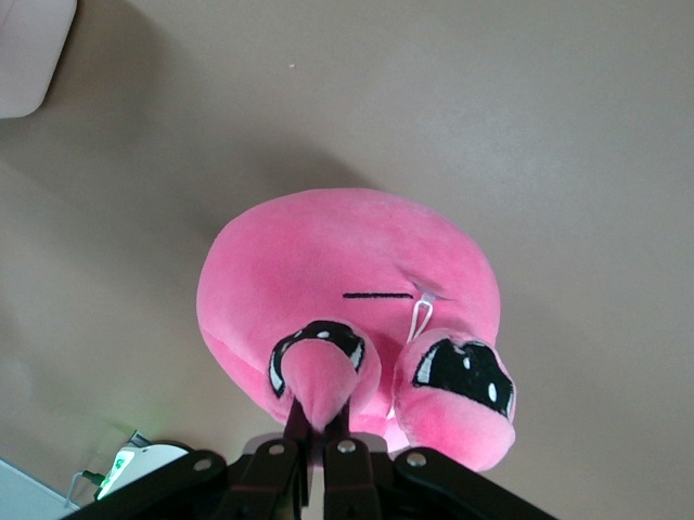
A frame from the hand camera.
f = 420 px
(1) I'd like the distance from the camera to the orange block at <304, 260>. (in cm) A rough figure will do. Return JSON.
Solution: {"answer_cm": null}
(2) Quick sanity check: point <55, 101> more than 40cm out from the camera? Return JSON.
Solution: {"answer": true}
(3) Does this frame include the toy? Return JSON.
Solution: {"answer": true}
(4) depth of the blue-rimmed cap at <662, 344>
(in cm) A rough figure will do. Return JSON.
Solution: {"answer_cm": null}
